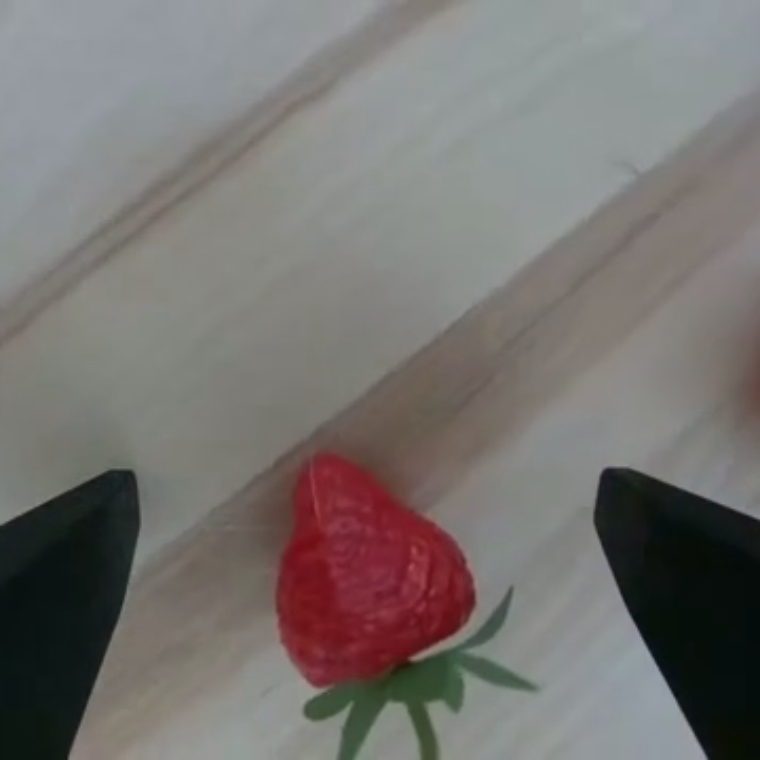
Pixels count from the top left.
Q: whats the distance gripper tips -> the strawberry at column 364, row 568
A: That's about 0.5 inches.
